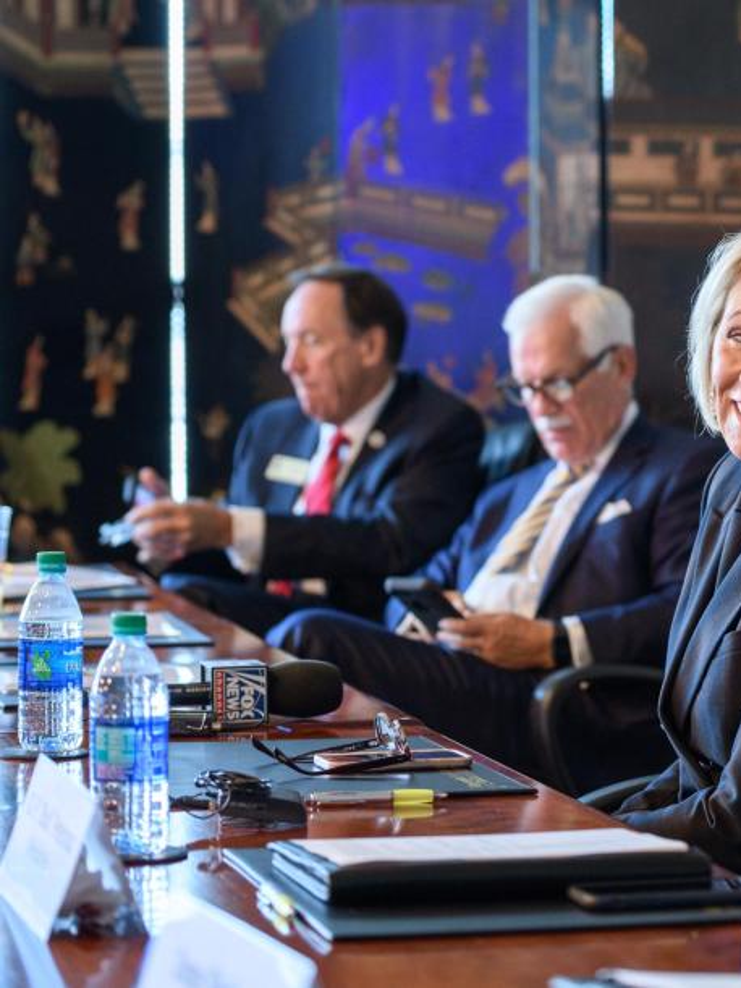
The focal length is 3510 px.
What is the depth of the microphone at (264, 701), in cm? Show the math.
Edge pixels: (169, 700), (343, 684)
True span across the line of sight ≈ 17.9 cm
Span in the image = √((343 - 169)² + (700 - 684)²) = 175 px
Distance from the camera = focal length · true span / span in the image = 3510 · 17.9 / 175 = 359.0 cm
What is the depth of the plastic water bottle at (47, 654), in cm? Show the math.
Edge pixels: (51, 551), (51, 757)
True span across the line of sight ≈ 20.3 cm
Span in the image = 757 - 551 = 206 px
Distance from the camera = focal length · true span / span in the image = 3510 · 20.3 / 206 = 345.9 cm
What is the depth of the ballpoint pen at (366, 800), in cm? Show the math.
Edge pixels: (305, 798), (443, 797)
True span across the line of sight ≈ 12.5 cm
Span in the image = √((443 - 305)² + (798 - 797)²) = 138 px
Distance from the camera = focal length · true span / span in the image = 3510 · 12.5 / 138 = 317.9 cm
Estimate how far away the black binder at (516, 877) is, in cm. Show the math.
Edge pixels: (280, 872), (711, 877)
True span across the line of sight ≈ 34.5 cm
Span in the image = √((711 - 280)² + (877 - 872)²) = 431 px
Distance from the camera = focal length · true span / span in the image = 3510 · 34.5 / 431 = 281.0 cm
